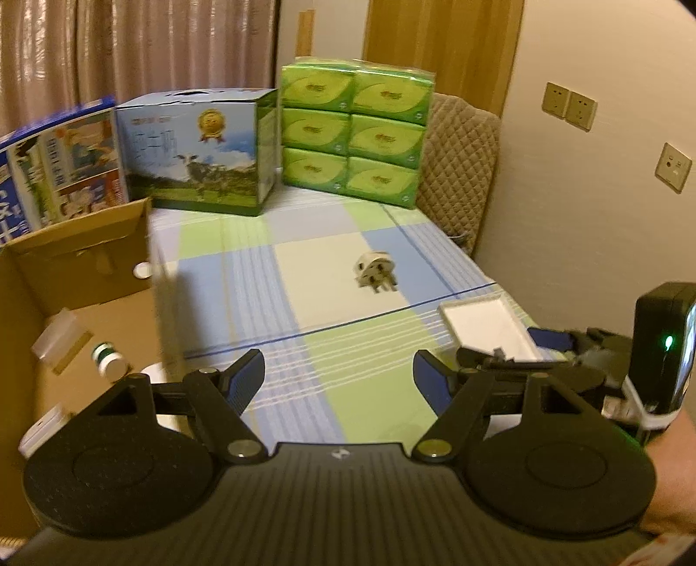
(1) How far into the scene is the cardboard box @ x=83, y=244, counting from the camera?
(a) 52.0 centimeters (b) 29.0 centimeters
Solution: b
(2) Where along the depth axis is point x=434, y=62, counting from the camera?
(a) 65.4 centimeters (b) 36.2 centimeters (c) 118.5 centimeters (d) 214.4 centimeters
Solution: a
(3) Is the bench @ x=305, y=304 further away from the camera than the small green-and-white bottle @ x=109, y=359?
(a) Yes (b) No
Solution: a
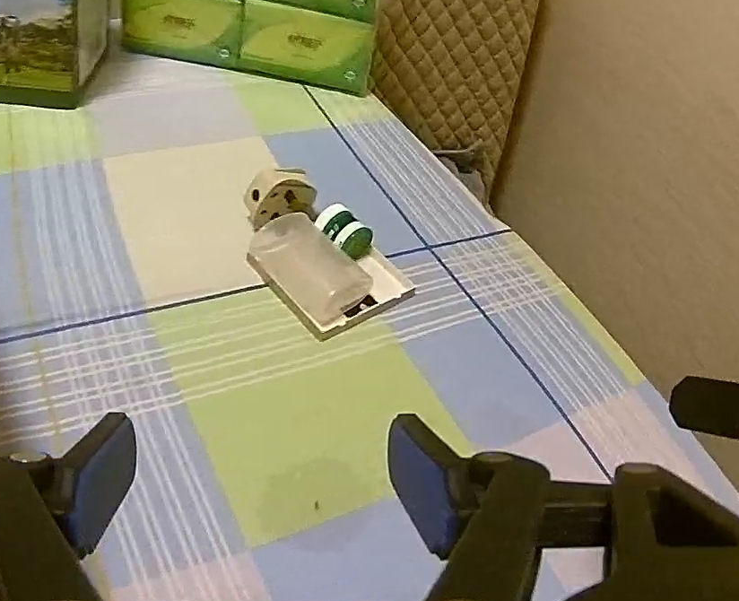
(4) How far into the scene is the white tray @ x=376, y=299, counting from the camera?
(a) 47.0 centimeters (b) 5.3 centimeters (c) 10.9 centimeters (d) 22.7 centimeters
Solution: a
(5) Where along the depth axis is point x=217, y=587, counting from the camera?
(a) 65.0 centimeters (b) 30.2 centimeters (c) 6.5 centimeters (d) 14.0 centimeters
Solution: b
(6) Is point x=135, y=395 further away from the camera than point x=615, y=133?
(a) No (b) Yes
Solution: a
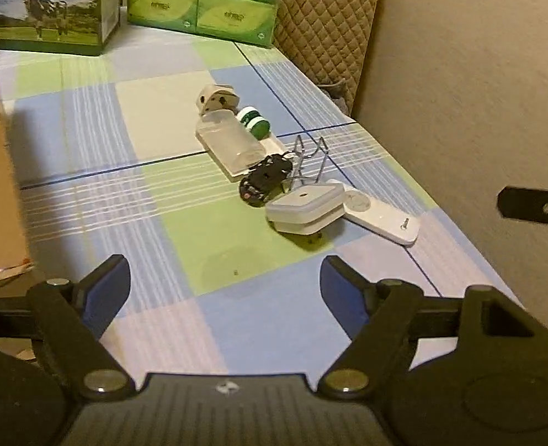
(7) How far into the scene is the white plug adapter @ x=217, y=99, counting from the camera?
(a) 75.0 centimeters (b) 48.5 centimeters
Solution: b
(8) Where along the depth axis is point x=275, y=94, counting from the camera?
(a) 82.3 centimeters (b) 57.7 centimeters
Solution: b
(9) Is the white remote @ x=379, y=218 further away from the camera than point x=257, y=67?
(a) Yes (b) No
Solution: b
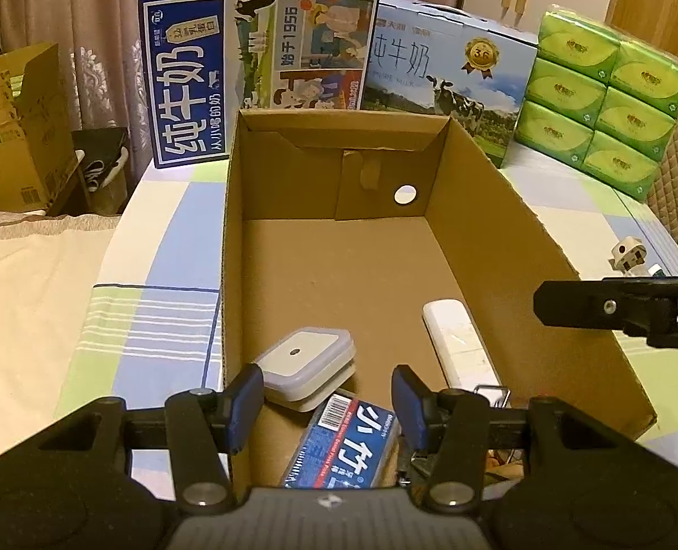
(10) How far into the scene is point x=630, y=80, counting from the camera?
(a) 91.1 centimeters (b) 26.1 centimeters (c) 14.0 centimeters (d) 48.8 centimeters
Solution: d
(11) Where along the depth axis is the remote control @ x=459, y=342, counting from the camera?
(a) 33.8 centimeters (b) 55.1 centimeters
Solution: a
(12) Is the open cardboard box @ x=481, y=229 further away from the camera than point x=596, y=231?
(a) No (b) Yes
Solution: a
